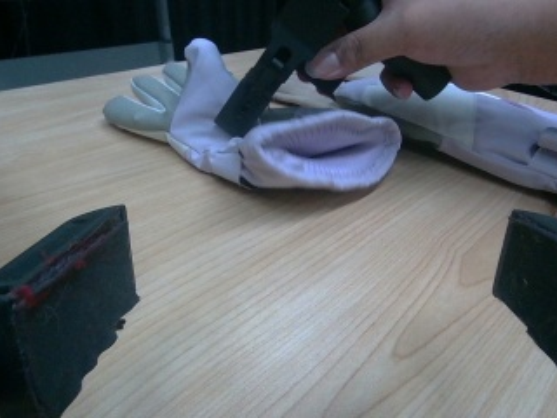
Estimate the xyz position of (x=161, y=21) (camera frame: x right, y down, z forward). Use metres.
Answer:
(-0.509, -0.811, 1.630)

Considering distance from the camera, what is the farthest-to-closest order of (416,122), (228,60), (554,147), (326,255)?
(228,60), (416,122), (554,147), (326,255)

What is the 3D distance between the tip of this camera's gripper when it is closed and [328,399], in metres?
0.064

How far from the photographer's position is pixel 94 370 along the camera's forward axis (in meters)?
0.140

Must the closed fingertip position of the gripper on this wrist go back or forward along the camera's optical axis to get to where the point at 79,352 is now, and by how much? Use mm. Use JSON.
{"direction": "back", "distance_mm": 46}

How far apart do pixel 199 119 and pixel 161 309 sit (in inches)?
6.24

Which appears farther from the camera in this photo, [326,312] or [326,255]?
[326,255]

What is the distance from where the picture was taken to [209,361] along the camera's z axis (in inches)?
5.74

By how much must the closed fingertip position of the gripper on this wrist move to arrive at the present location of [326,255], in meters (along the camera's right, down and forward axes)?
(0.016, 0.017, 0.086)

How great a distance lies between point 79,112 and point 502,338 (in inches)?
15.09

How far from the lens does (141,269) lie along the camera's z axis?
0.186m

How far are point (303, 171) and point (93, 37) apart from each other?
1.866 metres

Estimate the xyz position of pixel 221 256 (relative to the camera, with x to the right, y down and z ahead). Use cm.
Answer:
(-2.9, 2.5, 19.6)

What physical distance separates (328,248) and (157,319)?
93mm

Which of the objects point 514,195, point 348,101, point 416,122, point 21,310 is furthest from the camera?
point 348,101

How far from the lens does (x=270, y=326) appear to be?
16.0 cm

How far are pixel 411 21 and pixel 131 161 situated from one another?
209 millimetres

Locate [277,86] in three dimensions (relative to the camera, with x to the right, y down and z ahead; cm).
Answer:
(-0.1, -7.4, 22.9)

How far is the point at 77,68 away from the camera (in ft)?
4.932

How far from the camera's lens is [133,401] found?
0.131 metres

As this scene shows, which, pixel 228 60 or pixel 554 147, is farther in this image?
pixel 228 60

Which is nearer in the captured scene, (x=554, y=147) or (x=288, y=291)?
(x=288, y=291)

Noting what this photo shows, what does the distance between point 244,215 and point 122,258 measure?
0.482 feet

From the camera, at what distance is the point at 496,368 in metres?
0.146

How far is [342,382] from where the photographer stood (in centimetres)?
14.0

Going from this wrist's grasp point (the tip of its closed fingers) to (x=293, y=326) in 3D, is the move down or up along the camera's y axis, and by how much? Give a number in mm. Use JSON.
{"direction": "down", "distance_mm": 42}

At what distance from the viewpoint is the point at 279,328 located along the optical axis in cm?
16.0
